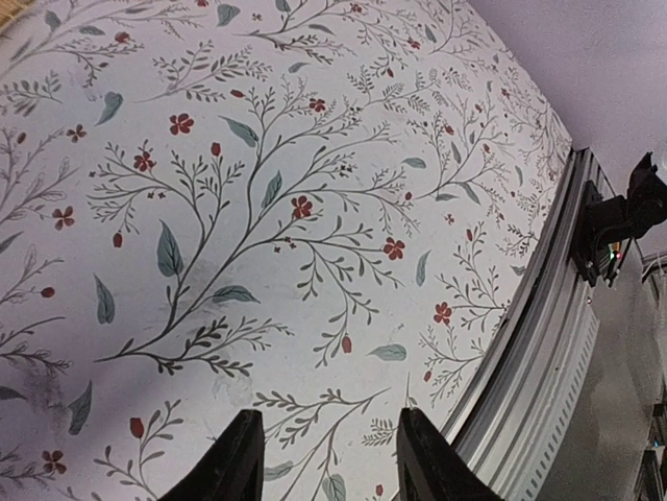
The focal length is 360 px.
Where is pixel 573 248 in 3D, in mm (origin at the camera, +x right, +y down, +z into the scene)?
(310, 4, 380)

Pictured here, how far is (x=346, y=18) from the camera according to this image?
307 millimetres

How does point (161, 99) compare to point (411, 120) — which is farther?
point (411, 120)

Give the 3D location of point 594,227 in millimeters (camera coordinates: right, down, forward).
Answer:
(372, -26, 404)

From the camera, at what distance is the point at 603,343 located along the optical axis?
377mm

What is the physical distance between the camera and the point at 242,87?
0.759ft

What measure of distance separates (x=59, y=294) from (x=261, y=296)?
0.115 meters

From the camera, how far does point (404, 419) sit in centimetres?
8.8

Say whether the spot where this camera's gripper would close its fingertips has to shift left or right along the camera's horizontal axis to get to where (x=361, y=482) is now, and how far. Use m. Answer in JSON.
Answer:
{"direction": "right", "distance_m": 0.019}

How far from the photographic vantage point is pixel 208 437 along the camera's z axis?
164 mm

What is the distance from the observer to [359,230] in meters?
0.242

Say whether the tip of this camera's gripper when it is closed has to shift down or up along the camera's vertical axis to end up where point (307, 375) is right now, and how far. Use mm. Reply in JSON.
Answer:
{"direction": "down", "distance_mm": 24}

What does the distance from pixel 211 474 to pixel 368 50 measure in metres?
0.344

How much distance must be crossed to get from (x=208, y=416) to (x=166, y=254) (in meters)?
0.091

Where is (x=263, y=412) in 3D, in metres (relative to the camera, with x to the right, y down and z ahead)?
(-0.037, 0.093, 0.181)

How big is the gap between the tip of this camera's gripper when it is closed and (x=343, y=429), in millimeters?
121

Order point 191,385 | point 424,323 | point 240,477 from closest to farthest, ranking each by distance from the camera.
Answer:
point 240,477, point 191,385, point 424,323

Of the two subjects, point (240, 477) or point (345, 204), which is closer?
point (240, 477)

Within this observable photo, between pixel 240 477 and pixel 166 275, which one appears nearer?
pixel 240 477

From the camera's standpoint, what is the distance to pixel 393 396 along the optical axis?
0.719 feet

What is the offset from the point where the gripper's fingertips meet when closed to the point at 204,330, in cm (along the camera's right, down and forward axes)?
(-6.8, -0.6, 8.6)

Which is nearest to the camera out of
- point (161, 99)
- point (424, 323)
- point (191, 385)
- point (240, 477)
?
point (240, 477)

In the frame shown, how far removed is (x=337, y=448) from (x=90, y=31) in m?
0.333

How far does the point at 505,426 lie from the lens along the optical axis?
258mm

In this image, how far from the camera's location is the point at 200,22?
0.756 ft

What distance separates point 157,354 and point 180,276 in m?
0.044

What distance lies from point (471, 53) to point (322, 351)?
42.5cm
